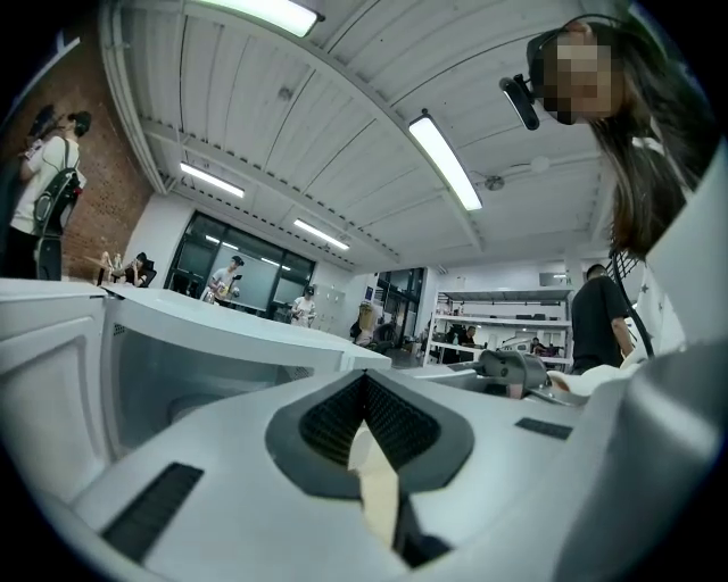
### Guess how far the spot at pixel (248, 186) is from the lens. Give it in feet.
8.0 feet.

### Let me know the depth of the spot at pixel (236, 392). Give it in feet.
1.2 feet.

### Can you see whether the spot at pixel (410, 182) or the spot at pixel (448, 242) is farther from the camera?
The spot at pixel (448, 242).

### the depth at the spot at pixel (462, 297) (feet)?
9.3 feet.

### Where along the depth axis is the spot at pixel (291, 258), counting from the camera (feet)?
14.2 feet.

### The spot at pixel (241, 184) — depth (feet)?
7.8 feet.

